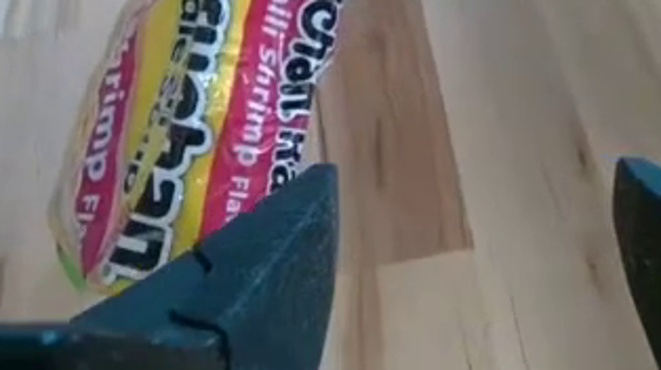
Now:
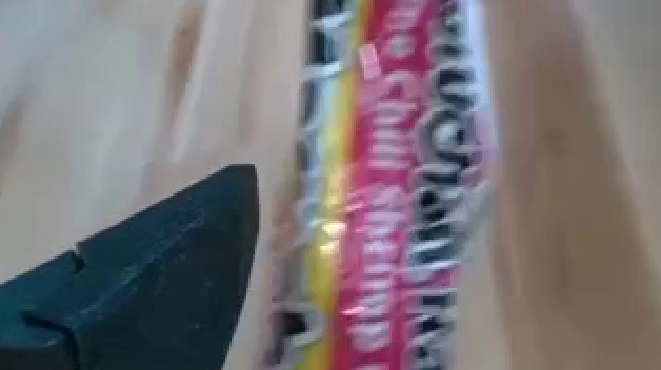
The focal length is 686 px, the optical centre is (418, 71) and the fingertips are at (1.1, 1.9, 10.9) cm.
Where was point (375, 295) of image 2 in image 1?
[253, 125]
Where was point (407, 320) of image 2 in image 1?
[273, 148]
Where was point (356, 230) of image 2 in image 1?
[244, 76]
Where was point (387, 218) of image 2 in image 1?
[267, 71]
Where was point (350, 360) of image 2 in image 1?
[230, 171]
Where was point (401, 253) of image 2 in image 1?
[273, 99]
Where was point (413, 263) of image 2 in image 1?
[279, 108]
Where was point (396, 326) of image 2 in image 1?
[266, 152]
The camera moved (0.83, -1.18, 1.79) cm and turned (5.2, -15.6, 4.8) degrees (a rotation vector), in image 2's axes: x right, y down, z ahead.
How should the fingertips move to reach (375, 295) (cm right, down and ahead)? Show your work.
Same point in image 1: (253, 125)
Lens distortion: small
Corrected for the turn = (253, 125) rotated by (-5.2, 15.6, -4.8) degrees = (450, 192)
Shift in y = 192 - 295 = -103 px
Pixels from centre = 192 - 71 = 121 px
Depth = (focal length × move down - pixels from centre × move ahead) / shift = (686 × (-1.18) - 121 × 1.79) / (-103) = (-809.48 - 216.59) / (-103) = -1026.07 / (-103) = 10.0 cm
Right of the camera = (x - centre x) × depth / focal length = (375 - 418) × 10.0 / 686 = -0.6 cm
Down from the camera = (y - centre y) × depth / focal length = (295 - 71) × 10.0 / 686 = 3.3 cm
Offset = (right, down, depth) - fingertips = (-0.6, 3.3, 10.0) - (1.1, 1.9, 10.9) = (-1.7, 1.4, -0.9) cm
Between the fingers? maybe
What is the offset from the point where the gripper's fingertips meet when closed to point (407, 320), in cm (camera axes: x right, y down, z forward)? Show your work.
Same point in image 1: (273, 148)
Lens distortion: small
Corrected for the turn = (273, 148) rotated by (-5.2, 15.6, -4.8) degrees = (471, 214)
Shift in y = 214 - 320 = -106 px
Pixels from centre = 214 - 71 = 143 px
Depth = (focal length × move down - pixels from centre × move ahead) / shift = (686 × (-1.18) - 143 × 1.79) / (-106) = (-809.48 - 255.97) / (-106) = -1065.45 / (-106) = 10.1 cm
Right of the camera = (x - centre x) × depth / focal length = (407 - 418) × 10.1 / 686 = -0.2 cm
Down from the camera = (y - centre y) × depth / focal length = (320 - 71) × 10.1 / 686 = 3.7 cm
Offset = (right, down, depth) - fingertips = (-0.2, 3.7, 10.1) - (1.1, 1.9, 10.9) = (-1.3, 1.8, -0.8) cm
Between the fingers? maybe
